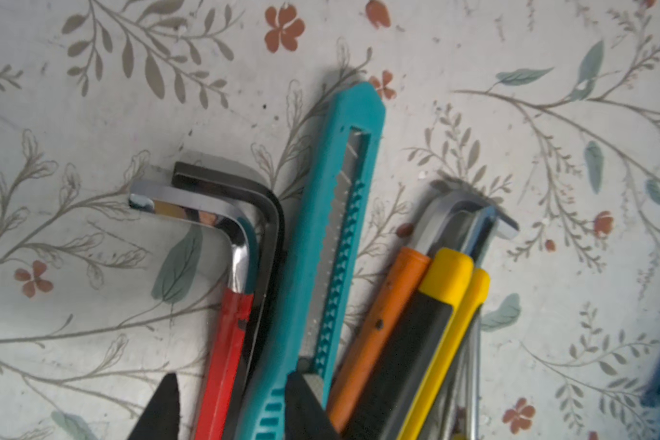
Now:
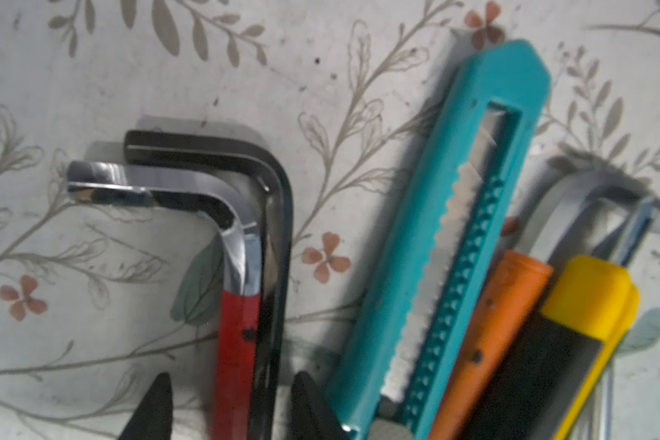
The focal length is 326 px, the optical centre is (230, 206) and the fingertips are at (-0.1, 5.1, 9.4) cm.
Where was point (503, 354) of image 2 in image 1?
[395, 321]
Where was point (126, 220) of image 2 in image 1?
[119, 219]
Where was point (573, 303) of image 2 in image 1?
[436, 280]
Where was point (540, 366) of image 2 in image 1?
[416, 326]
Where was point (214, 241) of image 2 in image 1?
[188, 237]
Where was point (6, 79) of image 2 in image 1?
[33, 110]
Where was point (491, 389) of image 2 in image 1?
[387, 346]
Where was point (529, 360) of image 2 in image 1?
[410, 323]
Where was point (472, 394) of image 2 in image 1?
[376, 351]
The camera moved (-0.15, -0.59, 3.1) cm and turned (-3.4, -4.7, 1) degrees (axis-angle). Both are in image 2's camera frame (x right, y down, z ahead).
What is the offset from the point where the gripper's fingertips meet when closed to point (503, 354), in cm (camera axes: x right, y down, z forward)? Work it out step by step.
Match in image 1: (395, 321)
Lens distortion: small
With the camera's turn undone = (395, 321) rotated by (3.4, 4.7, -1) degrees = (428, 301)
Shift in x = 428 - 503 = -75 px
Pixels from centre = 428 - 230 = 198 px
Depth = (focal length · move right - pixels from centre · move ahead) / shift = (326 · (-0.15) - 198 · 3.1) / (-75) = (-48.9 - 613.8) / (-75) = -662.7 / (-75) = 8.8 cm
Right of the camera ≈ 7.4 cm
Down from the camera ≈ 3.8 cm
From the fingertips = (right, down, depth) - fingertips = (7.4, 3.8, 8.8) - (-0.1, 5.1, 9.4) = (7.5, -1.3, -0.6) cm
Between the fingers? no
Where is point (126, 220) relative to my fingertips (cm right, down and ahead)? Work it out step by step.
Match in image 1: (119, 219)
Lens distortion: small
With the camera's turn undone = (119, 219) rotated by (3.4, 4.7, -1) degrees = (148, 201)
Shift in x = 148 - 126 = 22 px
Pixels from centre = 148 - 230 = -82 px
Depth = (focal length · move right - pixels from centre · move ahead) / shift = (326 · (-0.15) - (-82) · 3.1) / 22 = (-48.9 - (-254.2)) / 22 = 205.3 / 22 = 9.3 cm
Right of the camera = (x - centre x) · depth / focal length = (126 - 230) · 9.3 / 326 = -3.0 cm
Down from the camera = (y - centre y) · depth / focal length = (220 - 206) · 9.3 / 326 = 0.4 cm
From the fingertips = (right, down, depth) - fingertips = (-3.0, 0.4, 9.3) - (-0.1, 5.1, 9.4) = (-2.9, -4.7, -0.1) cm
Between the fingers? no
